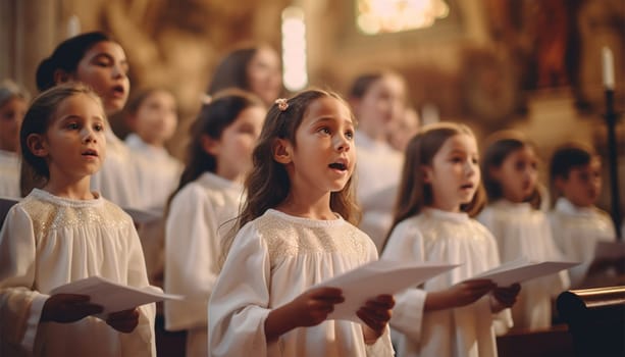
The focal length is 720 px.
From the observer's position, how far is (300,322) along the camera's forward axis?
7.34 feet

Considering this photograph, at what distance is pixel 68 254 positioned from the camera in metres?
2.55

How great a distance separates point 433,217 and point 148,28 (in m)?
7.59

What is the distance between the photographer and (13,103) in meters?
4.42

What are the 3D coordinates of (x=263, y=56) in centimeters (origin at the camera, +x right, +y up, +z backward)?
(-33, 82, -485)

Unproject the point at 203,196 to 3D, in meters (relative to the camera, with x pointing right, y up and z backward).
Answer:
(-0.56, -0.09, -3.71)

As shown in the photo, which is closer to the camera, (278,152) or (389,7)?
(278,152)

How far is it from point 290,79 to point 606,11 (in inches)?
182

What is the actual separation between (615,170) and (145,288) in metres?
3.35

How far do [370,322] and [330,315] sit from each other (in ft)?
0.45

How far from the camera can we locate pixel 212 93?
493 cm

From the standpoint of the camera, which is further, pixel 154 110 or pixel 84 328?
pixel 154 110

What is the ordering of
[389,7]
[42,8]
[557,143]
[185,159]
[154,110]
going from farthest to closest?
[389,7]
[557,143]
[42,8]
[154,110]
[185,159]

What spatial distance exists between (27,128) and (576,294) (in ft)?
6.98

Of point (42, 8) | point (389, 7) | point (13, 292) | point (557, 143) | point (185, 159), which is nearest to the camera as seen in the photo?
point (13, 292)

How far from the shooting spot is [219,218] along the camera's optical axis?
146 inches

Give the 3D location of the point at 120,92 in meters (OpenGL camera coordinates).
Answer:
(-0.89, 0.40, -3.34)

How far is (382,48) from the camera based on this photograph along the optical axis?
1127cm

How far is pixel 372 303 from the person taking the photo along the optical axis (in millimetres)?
2318

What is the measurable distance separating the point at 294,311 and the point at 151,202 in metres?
3.12

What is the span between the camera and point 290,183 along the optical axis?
9.08 ft

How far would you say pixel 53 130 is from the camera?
266 cm

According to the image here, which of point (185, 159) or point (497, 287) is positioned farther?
point (185, 159)
